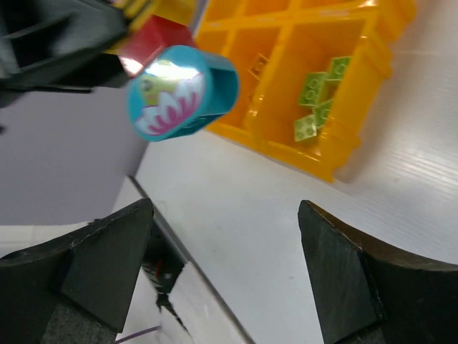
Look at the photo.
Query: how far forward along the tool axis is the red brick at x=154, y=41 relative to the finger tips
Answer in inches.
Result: ~2.6 in
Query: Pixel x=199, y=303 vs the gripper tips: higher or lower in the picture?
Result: lower
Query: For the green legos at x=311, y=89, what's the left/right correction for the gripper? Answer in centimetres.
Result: 11.0 cm to the right
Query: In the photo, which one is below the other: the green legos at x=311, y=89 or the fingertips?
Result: the fingertips
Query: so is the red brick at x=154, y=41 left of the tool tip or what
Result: yes
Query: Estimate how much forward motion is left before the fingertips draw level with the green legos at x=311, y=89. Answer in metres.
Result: ~0.254 m
